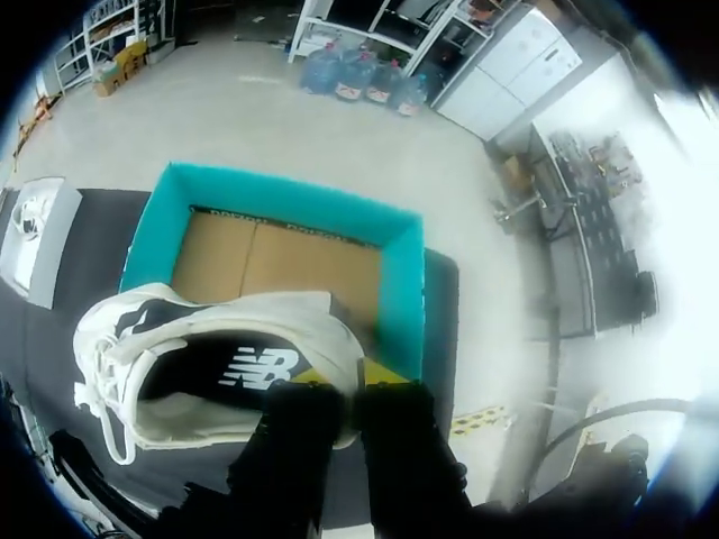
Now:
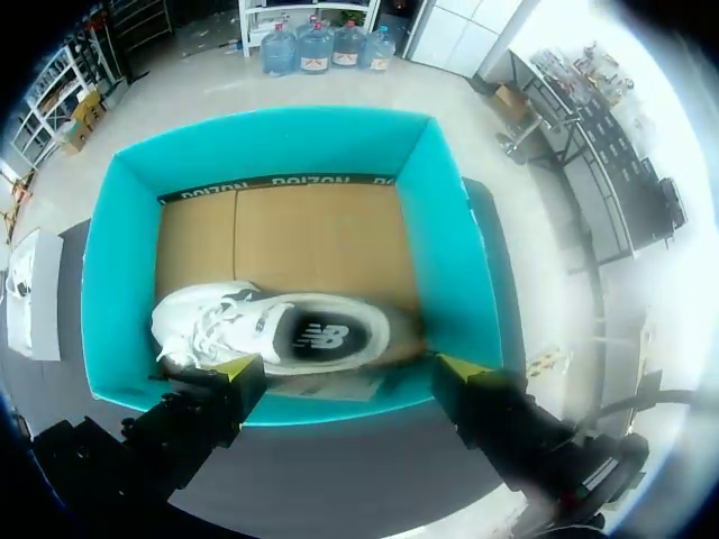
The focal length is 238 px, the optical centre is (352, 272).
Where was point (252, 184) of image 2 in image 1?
[270, 222]
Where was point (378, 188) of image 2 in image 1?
[366, 251]
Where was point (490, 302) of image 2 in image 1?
[416, 361]
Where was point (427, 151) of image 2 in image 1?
[408, 241]
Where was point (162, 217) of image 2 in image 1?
[188, 222]
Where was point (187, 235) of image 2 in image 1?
[208, 246]
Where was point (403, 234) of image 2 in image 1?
[374, 293]
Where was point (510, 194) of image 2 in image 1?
[490, 261]
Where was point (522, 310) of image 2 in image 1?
[474, 368]
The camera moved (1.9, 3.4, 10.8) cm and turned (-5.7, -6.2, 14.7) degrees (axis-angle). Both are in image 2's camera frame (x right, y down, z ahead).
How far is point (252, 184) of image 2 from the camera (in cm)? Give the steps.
Same point in image 1: (270, 222)
Lens distortion: too large to triangulate
Depth by eye ≈ 31.5 cm
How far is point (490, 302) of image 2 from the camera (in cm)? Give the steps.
Same point in image 1: (416, 361)
Lens distortion: too large to triangulate
Depth by eye ≈ 18.7 cm
